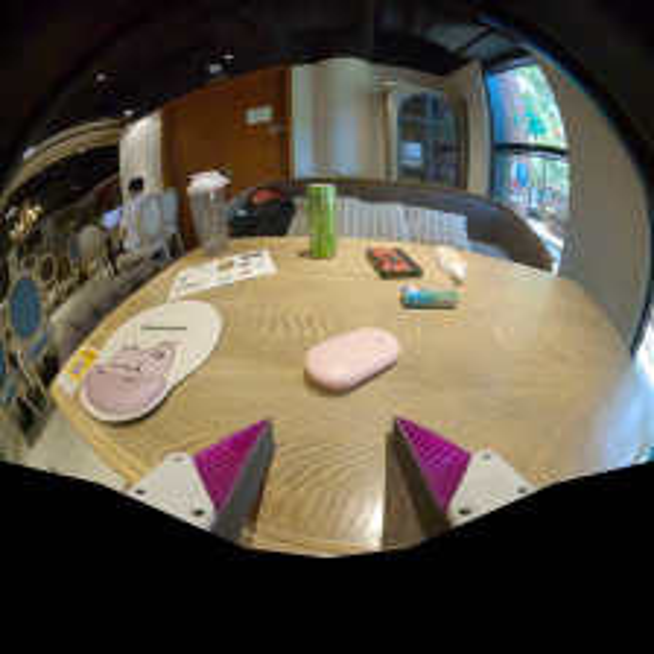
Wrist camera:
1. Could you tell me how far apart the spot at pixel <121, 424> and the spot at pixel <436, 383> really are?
13.6 in.
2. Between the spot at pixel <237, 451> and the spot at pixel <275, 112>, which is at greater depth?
The spot at pixel <275, 112>.
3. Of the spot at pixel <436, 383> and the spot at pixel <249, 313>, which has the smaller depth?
The spot at pixel <436, 383>.
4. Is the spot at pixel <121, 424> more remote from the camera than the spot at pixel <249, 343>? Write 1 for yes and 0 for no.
0
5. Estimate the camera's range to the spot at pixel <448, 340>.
11.6 in.
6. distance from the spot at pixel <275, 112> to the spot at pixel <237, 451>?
134.1 in.
